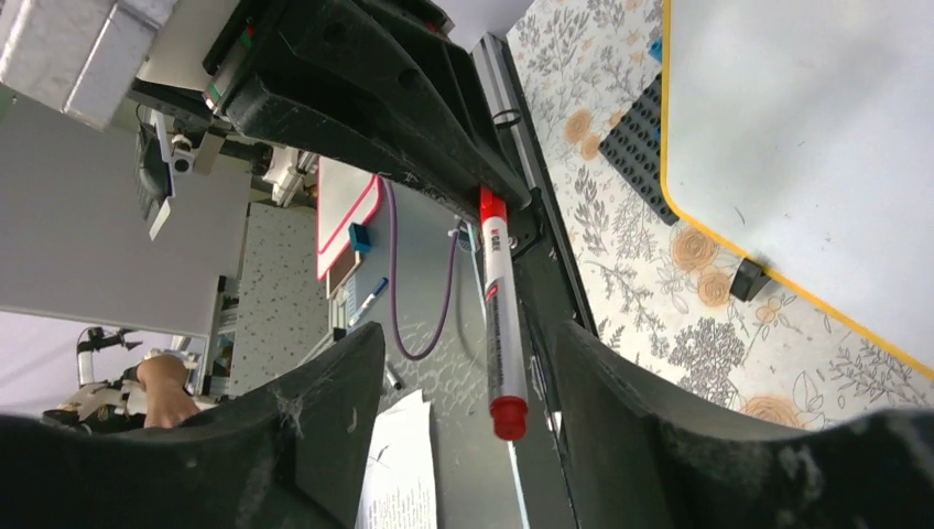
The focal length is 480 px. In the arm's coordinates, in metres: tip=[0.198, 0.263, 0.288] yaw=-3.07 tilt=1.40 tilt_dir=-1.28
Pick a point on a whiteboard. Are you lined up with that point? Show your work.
Whiteboard: pixel (799, 76)
Spot straight below the gripper: (488, 333)
Offset right in the image ≈ 0.078 m
Offset up in the image ≈ 0.144 m
Image right, in the arm's axes = (cos(yaw), sin(yaw)) = (cos(-3.07), sin(-3.07)) = (-0.997, -0.072)
Image up, in the arm's axes = (-sin(yaw), cos(yaw)) = (0.072, -0.997)
Move = offset right · image right + offset up · image up = 0.078 · (-0.997, -0.072) + 0.144 · (0.072, -0.997) = (-0.067, -0.149) m
Target = tip + move = (0.198, 0.263) + (-0.067, -0.149) = (0.131, 0.114) m
Distance to move = √((-0.067)² + (-0.149)²) = 0.163 m
Lined up (within 0.02 m)? 0.163 ≥ 0.02, so no
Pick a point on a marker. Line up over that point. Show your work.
Marker: pixel (503, 341)
Spot straight below the gripper: (488, 333)
Offset right in the image ≈ 0.010 m
Offset up in the image ≈ -0.006 m
Image right, in the arm's axes = (cos(yaw), sin(yaw)) = (cos(-3.07), sin(-3.07)) = (-0.997, -0.072)
Image up, in the arm's axes = (-sin(yaw), cos(yaw)) = (0.072, -0.997)
Move = offset right · image right + offset up · image up = 0.010 · (-0.997, -0.072) + (-0.006) · (0.072, -0.997) = (-0.010, 0.005) m
Target = tip + move = (0.198, 0.263) + (-0.010, 0.005) = (0.188, 0.268) m
Distance to move = √((-0.010)² + 0.005²) = 0.011 m
Lined up to begin with (within 0.02 m)? 0.011 < 0.02, so yes
